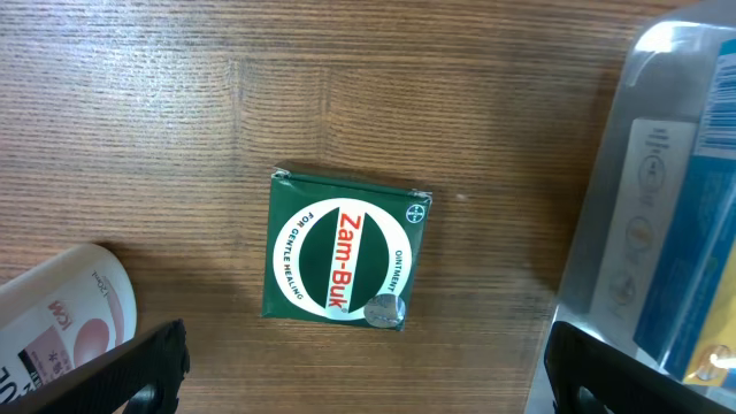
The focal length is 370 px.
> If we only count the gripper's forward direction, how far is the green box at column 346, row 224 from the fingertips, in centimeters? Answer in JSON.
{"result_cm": 6}
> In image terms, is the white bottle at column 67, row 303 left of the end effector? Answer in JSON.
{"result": true}
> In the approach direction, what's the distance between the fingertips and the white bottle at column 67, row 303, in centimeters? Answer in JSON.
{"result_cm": 3}
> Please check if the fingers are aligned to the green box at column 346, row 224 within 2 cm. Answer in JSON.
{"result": true}
